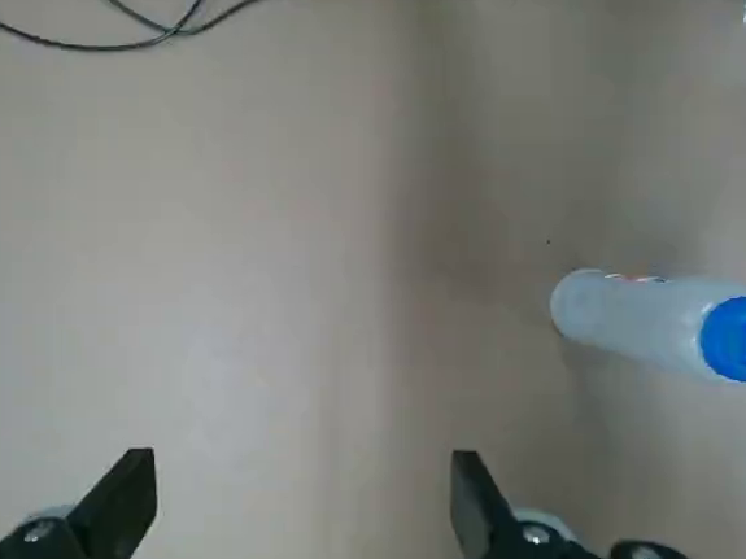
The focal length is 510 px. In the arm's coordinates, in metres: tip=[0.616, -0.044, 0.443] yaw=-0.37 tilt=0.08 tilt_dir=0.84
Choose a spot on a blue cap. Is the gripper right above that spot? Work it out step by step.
Blue cap: pixel (724, 327)
Where the gripper would land: (322, 316)
Offset right in the picture ≈ 0.303 m
Offset up in the picture ≈ 0.013 m, after correcting for the viewing angle (in raw pixels, the point is below the landing spot)
Picture right, in the arm's axes = (cos(yaw), sin(yaw)) = (cos(-0.37), sin(-0.37)) = (0.932, -0.362)
Picture up, in the arm's axes = (-sin(yaw), cos(yaw)) = (0.362, 0.932)
Move = offset right × picture right + offset up × picture up = 0.303 × (0.932, -0.362) + 0.013 × (0.362, 0.932) = (0.287, -0.098) m
New position = tip + move = (0.616, -0.044) + (0.287, -0.098) = (0.903, -0.142) m
Distance to move = √(0.287² + (-0.098)²) = 0.303 m
Lined up (within 0.02 m)? 0.303 ≥ 0.02, so no
